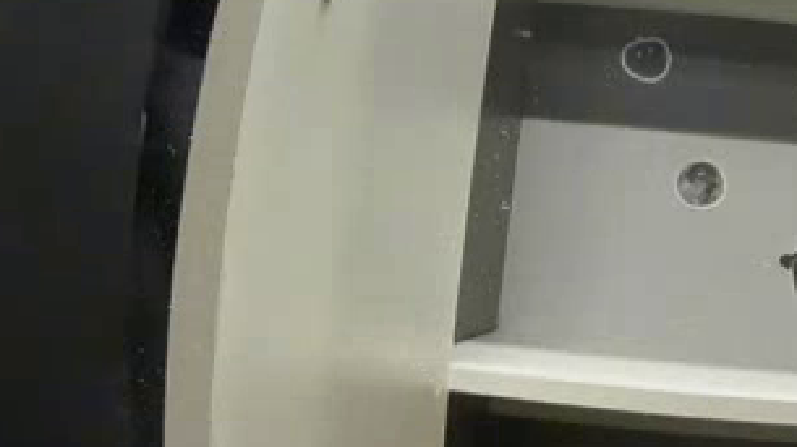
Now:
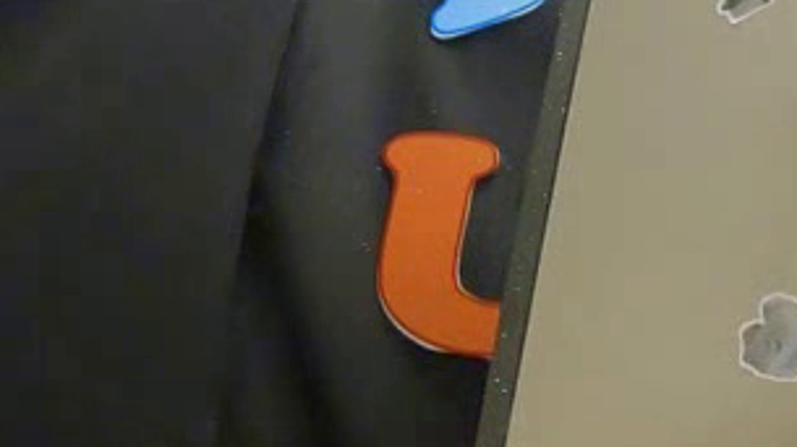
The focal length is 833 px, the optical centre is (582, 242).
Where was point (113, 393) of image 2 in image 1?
[22, 353]
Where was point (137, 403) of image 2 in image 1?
[48, 362]
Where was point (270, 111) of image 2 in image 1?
[162, 47]
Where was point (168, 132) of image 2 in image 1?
[56, 76]
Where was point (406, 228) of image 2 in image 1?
hidden
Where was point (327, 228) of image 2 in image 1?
hidden
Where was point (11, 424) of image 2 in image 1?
out of view
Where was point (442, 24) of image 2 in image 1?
out of view
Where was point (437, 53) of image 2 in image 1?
out of view
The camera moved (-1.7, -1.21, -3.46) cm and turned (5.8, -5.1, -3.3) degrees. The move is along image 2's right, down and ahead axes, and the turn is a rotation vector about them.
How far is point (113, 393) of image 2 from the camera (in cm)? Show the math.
Match in image 1: (22, 353)
Lens distortion: too large to triangulate
Depth ≈ 81.1 cm
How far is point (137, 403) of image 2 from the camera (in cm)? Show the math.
Match in image 1: (48, 362)
Lens distortion: too large to triangulate
Depth ≈ 84.3 cm
